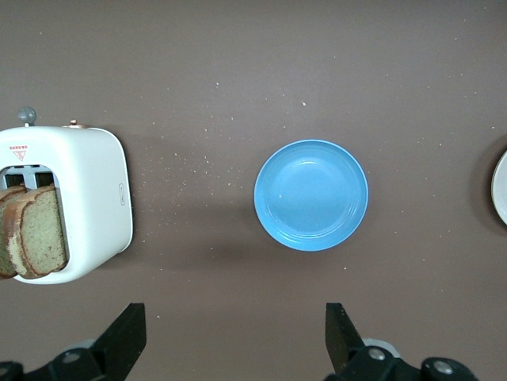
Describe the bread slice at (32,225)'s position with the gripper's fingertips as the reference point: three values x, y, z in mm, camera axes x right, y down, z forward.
[-259, -24, 203]
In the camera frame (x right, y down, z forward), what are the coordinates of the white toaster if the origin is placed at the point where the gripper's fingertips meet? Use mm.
[-233, -111, 262]
